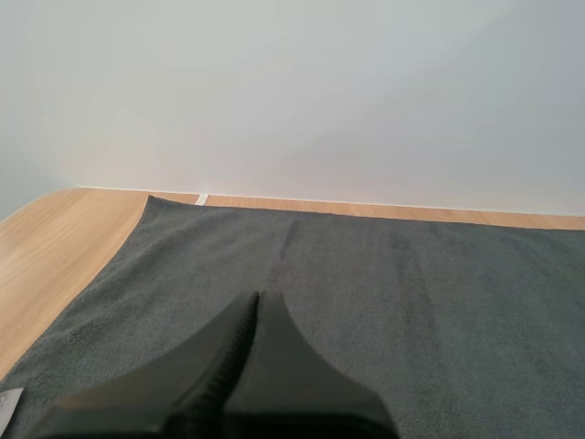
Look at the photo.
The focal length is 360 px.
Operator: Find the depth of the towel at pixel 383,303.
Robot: 32.2 cm
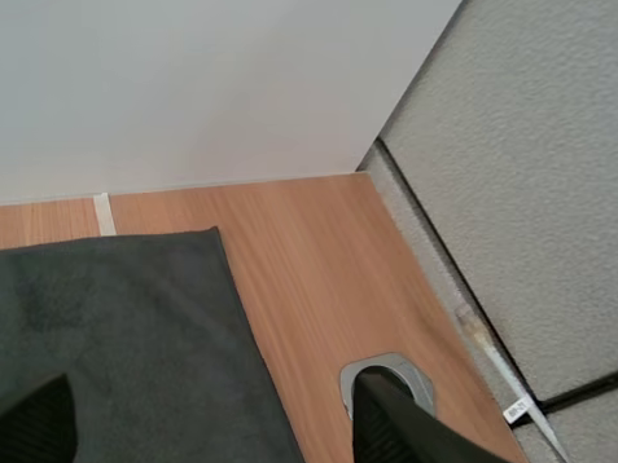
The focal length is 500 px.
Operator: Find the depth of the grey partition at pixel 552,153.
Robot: 38.0 cm
